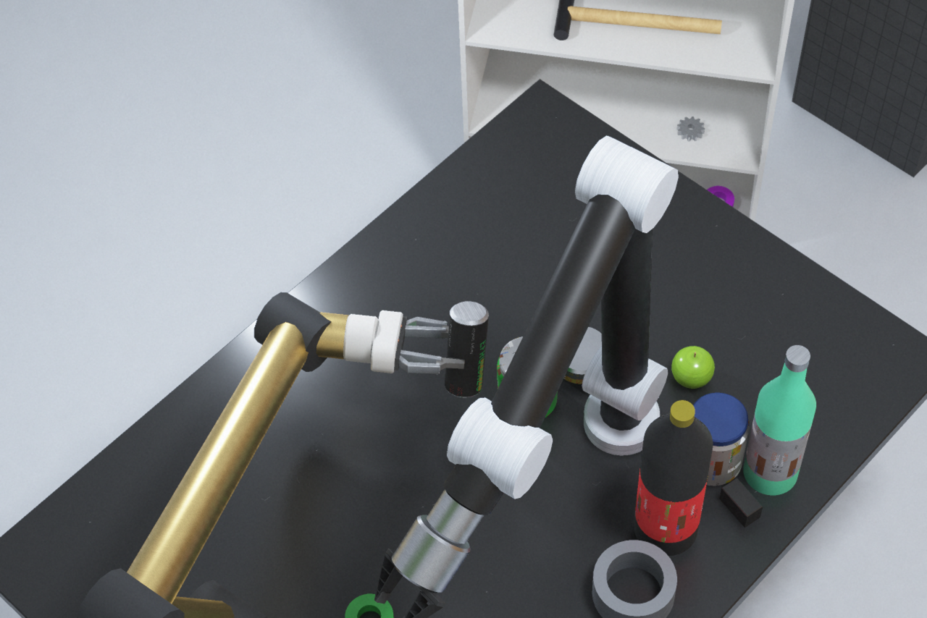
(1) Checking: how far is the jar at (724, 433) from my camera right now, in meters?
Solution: Around 2.38 m.
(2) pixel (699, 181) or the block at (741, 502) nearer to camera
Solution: The block at (741, 502), it seems.
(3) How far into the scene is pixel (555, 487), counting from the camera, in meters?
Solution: I'd say 2.48 m.
